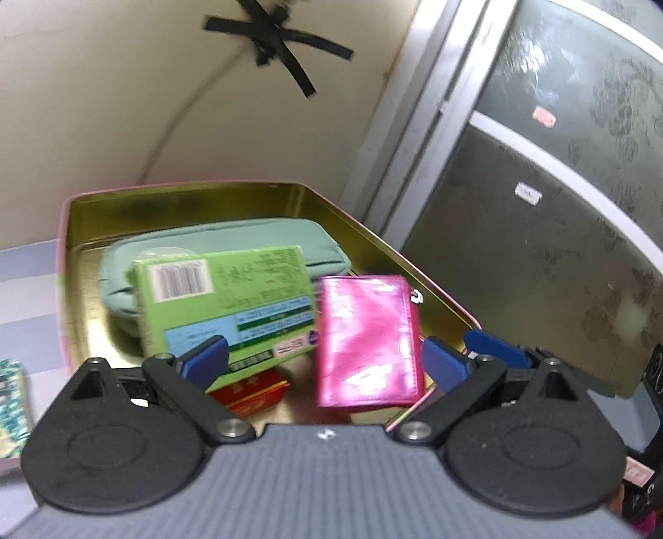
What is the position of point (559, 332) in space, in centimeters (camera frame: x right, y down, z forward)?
(35.3, 9.8, 35.4)

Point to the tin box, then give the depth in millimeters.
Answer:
[398,257], 326 millimeters

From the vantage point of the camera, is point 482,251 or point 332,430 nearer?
point 332,430

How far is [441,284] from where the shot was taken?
0.494 m

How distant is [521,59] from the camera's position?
310 millimetres

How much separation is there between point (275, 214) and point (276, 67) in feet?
0.654

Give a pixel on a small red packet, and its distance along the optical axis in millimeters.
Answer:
(253,390), 190 millimeters

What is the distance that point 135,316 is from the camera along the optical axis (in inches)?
7.09

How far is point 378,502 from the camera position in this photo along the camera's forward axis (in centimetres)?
3.9

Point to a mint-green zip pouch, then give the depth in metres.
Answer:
(232, 236), 0.267 metres

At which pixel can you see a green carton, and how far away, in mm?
(224, 303), 184 mm

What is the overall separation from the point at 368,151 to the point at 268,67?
0.845 ft

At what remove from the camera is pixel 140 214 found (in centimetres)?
28.5

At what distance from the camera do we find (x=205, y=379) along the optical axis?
0.106 metres

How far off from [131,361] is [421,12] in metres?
0.623

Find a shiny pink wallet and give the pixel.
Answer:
[367,340]

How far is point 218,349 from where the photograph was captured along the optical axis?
117 millimetres

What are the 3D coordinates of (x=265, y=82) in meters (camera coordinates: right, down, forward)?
(-0.072, -0.231, 0.335)

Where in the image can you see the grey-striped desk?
[25,265]

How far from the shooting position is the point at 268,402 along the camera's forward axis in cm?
20.0

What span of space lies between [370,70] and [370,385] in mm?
465

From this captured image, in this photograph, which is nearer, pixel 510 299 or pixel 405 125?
pixel 510 299

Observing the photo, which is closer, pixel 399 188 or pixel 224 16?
pixel 224 16
